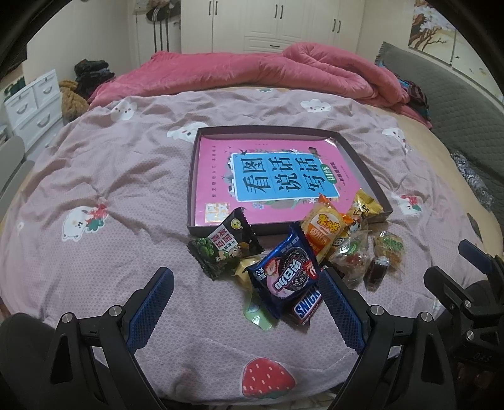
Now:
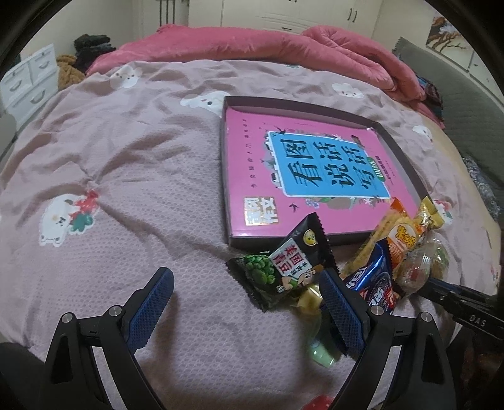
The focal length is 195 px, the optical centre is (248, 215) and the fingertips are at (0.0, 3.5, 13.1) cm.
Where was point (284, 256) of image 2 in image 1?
[218, 236]
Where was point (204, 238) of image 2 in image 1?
[173, 229]
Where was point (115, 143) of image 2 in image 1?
[118, 169]
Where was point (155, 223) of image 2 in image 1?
[143, 221]
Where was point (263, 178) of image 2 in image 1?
[222, 190]
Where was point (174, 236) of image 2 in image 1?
[155, 228]
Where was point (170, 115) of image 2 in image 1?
[158, 146]
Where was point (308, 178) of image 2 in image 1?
[258, 187]
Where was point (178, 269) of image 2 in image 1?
[157, 249]
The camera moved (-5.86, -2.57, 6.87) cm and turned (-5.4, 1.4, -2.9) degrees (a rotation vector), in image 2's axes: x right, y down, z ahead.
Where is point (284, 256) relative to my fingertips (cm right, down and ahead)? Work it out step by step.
Same point in image 1: (218, 236)
Lens distortion: small
With the camera's turn undone = (218, 236) rotated by (5.4, -1.4, 2.9) degrees = (213, 216)
Shift in x = 213 - 284 = -71 px
Pixels from centre = 213 - 248 = -35 px
Depth = (focal length · move right - pixels from centre · move ahead) / shift = (195 · (-5.86) - (-35) · 6.87) / (-71) = (-1142.7 - (-240.45)) / (-71) = -902.25 / (-71) = 12.7 cm
Right of the camera = (x - centre x) · depth / focal length = (284 - 248) · 12.7 / 195 = 2.3 cm
Down from the camera = (y - centre y) · depth / focal length = (256 - 215) · 12.7 / 195 = 2.7 cm
From the fingertips = (right, down, depth) - fingertips = (2.3, 2.7, 12.7) - (0.0, 3.5, 13.1) = (2.3, -0.8, -0.4) cm
If I closed now, would that point be between the fingertips? maybe
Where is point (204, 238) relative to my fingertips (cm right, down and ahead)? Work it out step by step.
Same point in image 1: (173, 229)
Lens distortion: too large to triangulate
Depth ≈ 15.0 cm
Right of the camera = (x - centre x) · depth / focal length = (204 - 248) · 15.0 / 195 = -3.4 cm
Down from the camera = (y - centre y) · depth / focal length = (238 - 215) · 15.0 / 195 = 1.8 cm
From the fingertips = (right, down, depth) - fingertips = (-3.4, 1.8, 15.0) - (0.0, 3.5, 13.1) = (-3.4, -1.7, 1.9) cm
If I closed now, would that point be between the fingertips? no
